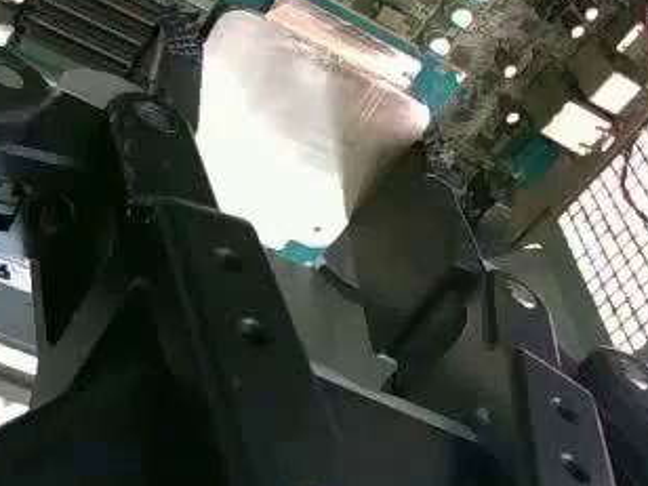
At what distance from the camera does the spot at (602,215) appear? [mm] 319
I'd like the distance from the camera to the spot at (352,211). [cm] 15.7
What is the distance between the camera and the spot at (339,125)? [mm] 148
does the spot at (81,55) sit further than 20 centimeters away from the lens Yes.
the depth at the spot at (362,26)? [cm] 14.6
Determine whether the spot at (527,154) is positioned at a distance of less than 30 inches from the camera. Yes.
